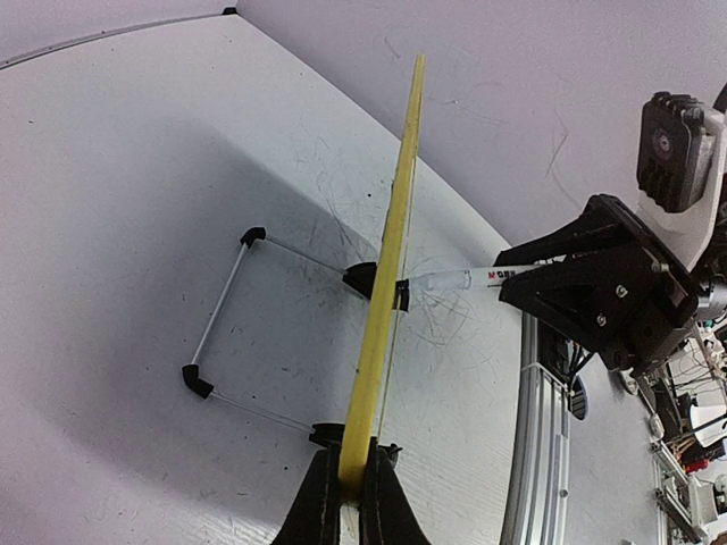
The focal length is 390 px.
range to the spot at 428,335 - 41 centimeters
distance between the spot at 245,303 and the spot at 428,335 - 20 centimeters
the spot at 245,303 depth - 30 centimeters
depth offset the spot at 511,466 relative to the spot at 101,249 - 12 centimeters
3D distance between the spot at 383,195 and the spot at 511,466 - 37 centimeters
